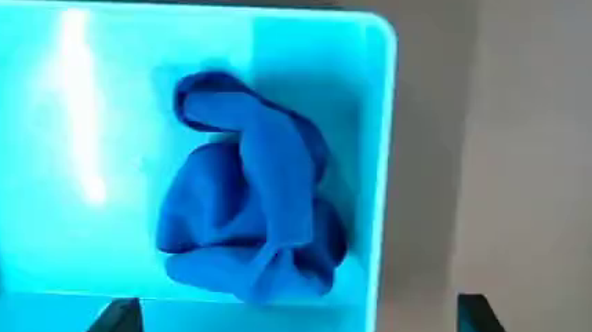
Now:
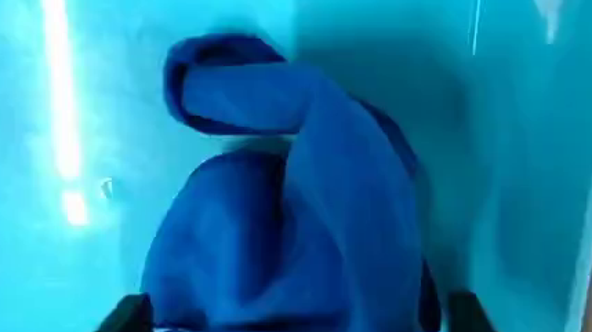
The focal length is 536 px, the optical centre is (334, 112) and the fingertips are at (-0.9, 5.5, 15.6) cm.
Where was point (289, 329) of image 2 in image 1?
[242, 244]
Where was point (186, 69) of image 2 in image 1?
[186, 95]
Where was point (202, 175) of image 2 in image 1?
[195, 156]
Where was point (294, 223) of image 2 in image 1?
[248, 182]
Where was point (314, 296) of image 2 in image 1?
[255, 224]
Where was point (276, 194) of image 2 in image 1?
[238, 166]
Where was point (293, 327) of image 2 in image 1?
[245, 243]
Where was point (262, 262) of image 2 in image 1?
[230, 205]
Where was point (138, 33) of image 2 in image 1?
[156, 71]
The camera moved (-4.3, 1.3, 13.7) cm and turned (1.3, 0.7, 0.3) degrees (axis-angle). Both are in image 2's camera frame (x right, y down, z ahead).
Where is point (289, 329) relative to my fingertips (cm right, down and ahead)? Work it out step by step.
In image 1: (242, 244)
Lens distortion: small
With the camera's turn undone = (242, 244) rotated by (-1.3, -0.7, -0.3) degrees = (235, 258)
Shift in y = 258 − 329 = -71 px
Pixels from centre = 258 − 112 = 146 px
Depth = (focal length × move down − pixels from centre × move ahead) ÷ shift = (536 × 1.3 − 146 × 13.7) ÷ (-71) = (696.8 − 2000.2) ÷ (-71) = -1303.4 ÷ (-71) = 18.4 cm
Right of the camera = (x − centre x) × depth ÷ focal length = (289 − 334) × 18.4 ÷ 536 = -1.5 cm
Down from the camera = (y − centre y) × depth ÷ focal length = (329 − 112) × 18.4 ÷ 536 = 7.4 cm
Offset = (right, down, depth) − fingertips = (-1.5, 7.4, 18.4) − (-0.9, 5.5, 15.6) = (-0.6, 1.9, 2.8) cm
Between the fingers? no
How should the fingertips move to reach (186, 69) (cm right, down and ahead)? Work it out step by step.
In image 1: (186, 95)
Lens distortion: small
With the camera's turn undone = (186, 95) rotated by (-1.3, -0.7, -0.3) degrees = (179, 108)
Shift in y = 108 − 69 = 39 px
Pixels from centre = 108 − 112 = -4 px
Depth = (focal length × move down − pixels from centre × move ahead) ÷ shift = (536 × 1.3 − (-4) × 13.7) ÷ 39 = (696.8 − (-54.8)) ÷ 39 = 751.6 ÷ 39 = 19.3 cm
Right of the camera = (x − centre x) × depth ÷ focal length = (186 − 334) × 19.3 ÷ 536 = -5.3 cm
Down from the camera = (y − centre y) × depth ÷ focal length = (69 − 112) × 19.3 ÷ 536 = -1.5 cm
Offset = (right, down, depth) − fingertips = (-5.3, -1.5, 19.3) − (-0.9, 5.5, 15.6) = (-4.4, -7.0, 3.7) cm
Between the fingers? no
